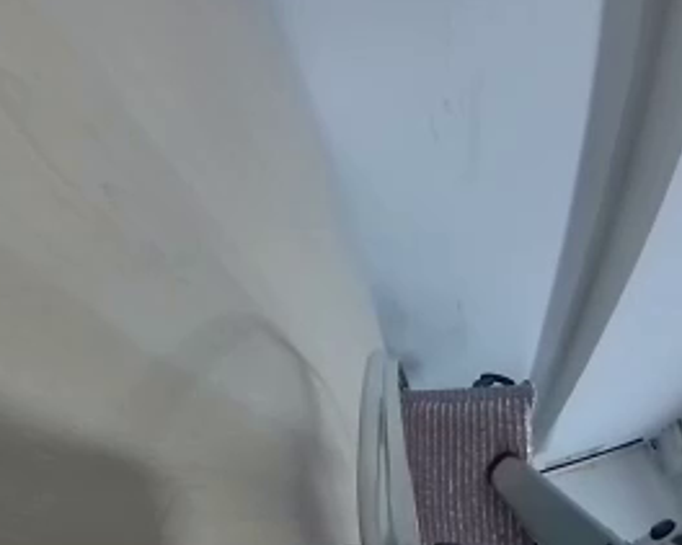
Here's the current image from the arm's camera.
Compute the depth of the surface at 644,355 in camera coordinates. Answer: The camera is 141.6 centimeters from the surface at 644,355.
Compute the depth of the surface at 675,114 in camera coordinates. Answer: The camera is 65.1 centimeters from the surface at 675,114.
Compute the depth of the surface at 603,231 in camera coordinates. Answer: The camera is 104.5 centimeters from the surface at 603,231.
